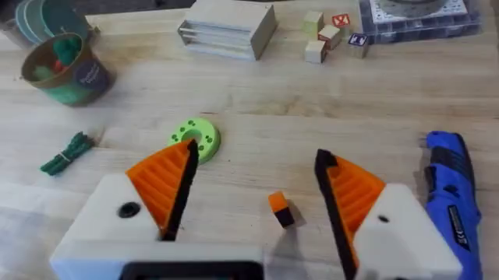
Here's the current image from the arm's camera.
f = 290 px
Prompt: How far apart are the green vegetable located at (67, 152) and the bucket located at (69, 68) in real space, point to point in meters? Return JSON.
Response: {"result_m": 0.159}

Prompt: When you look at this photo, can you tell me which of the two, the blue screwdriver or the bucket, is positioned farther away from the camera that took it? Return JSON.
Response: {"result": "bucket"}

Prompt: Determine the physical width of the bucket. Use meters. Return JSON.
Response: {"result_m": 0.118}

